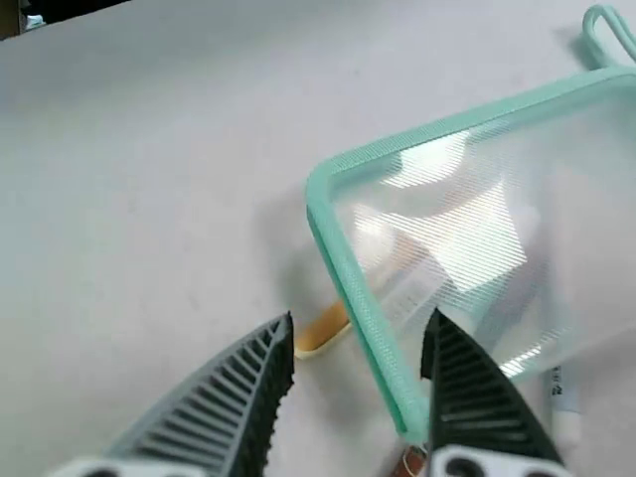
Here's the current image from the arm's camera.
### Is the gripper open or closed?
Open.

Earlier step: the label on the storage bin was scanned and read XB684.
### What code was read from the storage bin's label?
The storage bin's label read XB684.

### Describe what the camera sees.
A see-through mesh pouch with a mint green border is over a pale, plain surface, with several slender items under or beside it. Two dark ridged gripper fingers reach in from the bottom of the view.

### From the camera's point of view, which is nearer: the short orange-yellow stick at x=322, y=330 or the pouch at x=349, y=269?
The pouch

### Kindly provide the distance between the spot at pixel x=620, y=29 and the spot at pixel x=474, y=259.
Roughly 6.1 inches

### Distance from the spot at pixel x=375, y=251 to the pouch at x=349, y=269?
Roughly 1.7 inches

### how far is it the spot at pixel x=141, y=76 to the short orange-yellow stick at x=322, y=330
Roughly 7.0 inches

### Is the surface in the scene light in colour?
Yes, it is.

